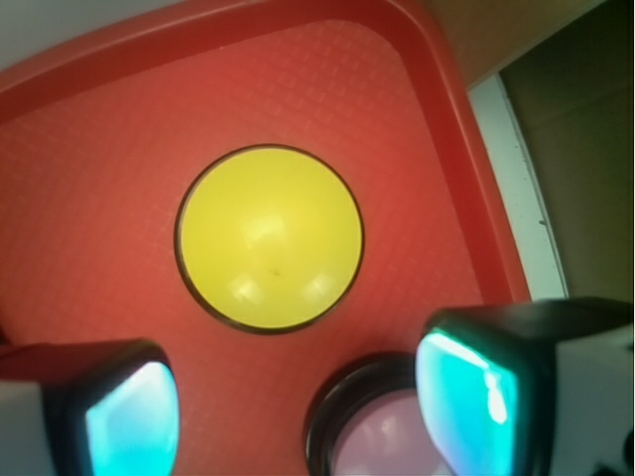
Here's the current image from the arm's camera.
Prompt: Between the spot at pixel (x=558, y=286) and the spot at pixel (x=65, y=33), which is at greater depth? Tell me briefly.
Response: The spot at pixel (x=558, y=286) is deeper.

Prompt: What is the depth value of the spot at pixel (x=299, y=434)? Give it in inches. Round it. Tell me briefly.
Response: 6 inches from the camera.

Prompt: depth of the spot at pixel (x=242, y=304)
Give it in inches. Round it. Tell me briefly.
Response: The camera is 5 inches from the spot at pixel (x=242, y=304).

